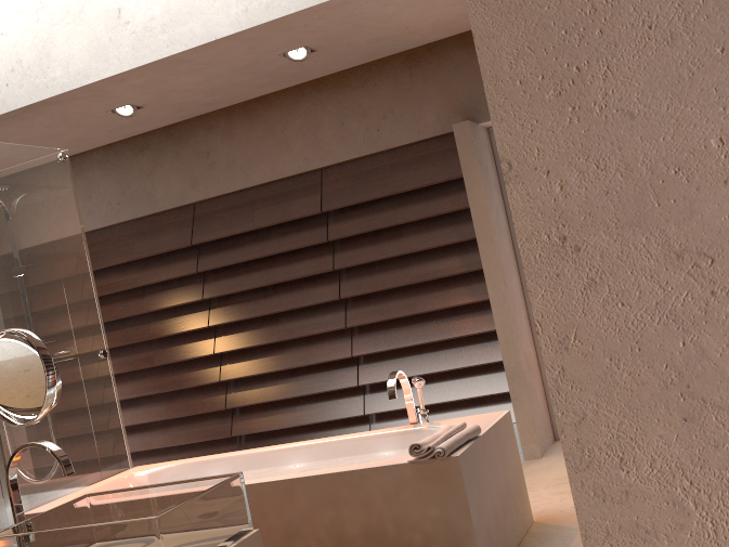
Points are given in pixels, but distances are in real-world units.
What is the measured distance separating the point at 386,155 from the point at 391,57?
23.8 inches

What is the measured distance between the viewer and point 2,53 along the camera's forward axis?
202 inches

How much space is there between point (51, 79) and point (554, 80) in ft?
14.8

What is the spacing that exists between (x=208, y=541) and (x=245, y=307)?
462 centimetres

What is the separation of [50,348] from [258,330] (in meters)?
2.02

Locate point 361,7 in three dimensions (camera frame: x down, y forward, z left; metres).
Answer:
(-1.29, 4.68, 0.02)

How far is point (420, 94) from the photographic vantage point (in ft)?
19.6

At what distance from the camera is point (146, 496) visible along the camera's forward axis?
209 centimetres

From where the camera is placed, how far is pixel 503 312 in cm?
561

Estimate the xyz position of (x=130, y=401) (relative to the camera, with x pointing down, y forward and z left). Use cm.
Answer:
(92, 682, 168)

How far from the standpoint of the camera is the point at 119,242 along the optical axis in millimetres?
6783

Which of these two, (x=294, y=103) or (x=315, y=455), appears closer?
(x=315, y=455)

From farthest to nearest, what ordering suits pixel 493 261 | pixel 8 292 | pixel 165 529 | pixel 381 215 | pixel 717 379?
pixel 381 215 → pixel 493 261 → pixel 8 292 → pixel 165 529 → pixel 717 379

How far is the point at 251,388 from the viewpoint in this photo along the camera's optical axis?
644 centimetres

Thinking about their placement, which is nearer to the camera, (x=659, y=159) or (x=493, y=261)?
(x=659, y=159)

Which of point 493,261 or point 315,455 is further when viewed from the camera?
point 493,261

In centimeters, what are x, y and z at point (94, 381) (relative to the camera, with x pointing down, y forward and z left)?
(55, 480, 137)

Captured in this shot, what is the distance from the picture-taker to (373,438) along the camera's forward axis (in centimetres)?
439

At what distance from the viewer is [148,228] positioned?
672 cm

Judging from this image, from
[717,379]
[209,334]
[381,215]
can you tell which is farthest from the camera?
[209,334]

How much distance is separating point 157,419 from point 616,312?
6.00 m

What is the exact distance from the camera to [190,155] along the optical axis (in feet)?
21.5

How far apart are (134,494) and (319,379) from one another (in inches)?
164
